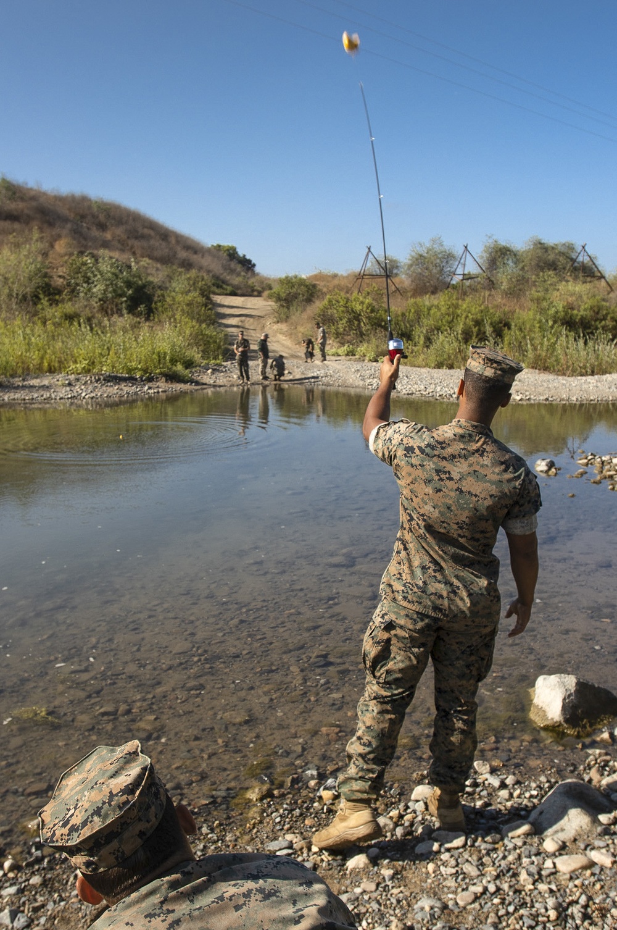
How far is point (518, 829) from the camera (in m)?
3.023
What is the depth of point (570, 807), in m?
3.078
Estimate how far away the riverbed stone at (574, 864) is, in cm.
278.9
